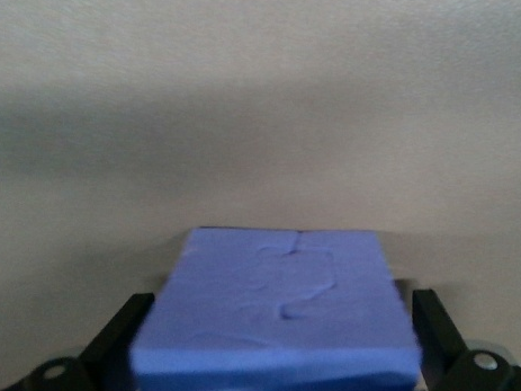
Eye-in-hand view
| Euclidean distance to the purple block at (x=279, y=311) from fingertips | 57 mm. |
